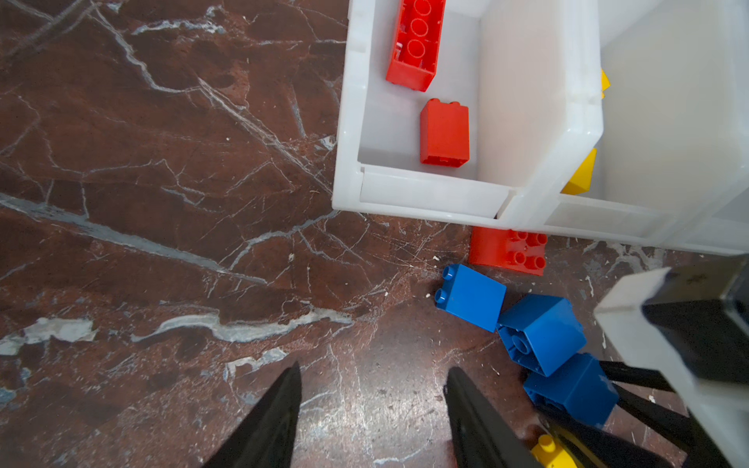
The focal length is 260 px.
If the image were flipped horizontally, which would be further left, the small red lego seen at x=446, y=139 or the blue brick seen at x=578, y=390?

The blue brick.

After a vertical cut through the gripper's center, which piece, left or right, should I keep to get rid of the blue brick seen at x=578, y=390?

Left.

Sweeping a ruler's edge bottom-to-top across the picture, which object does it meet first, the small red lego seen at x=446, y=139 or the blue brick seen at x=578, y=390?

The blue brick.

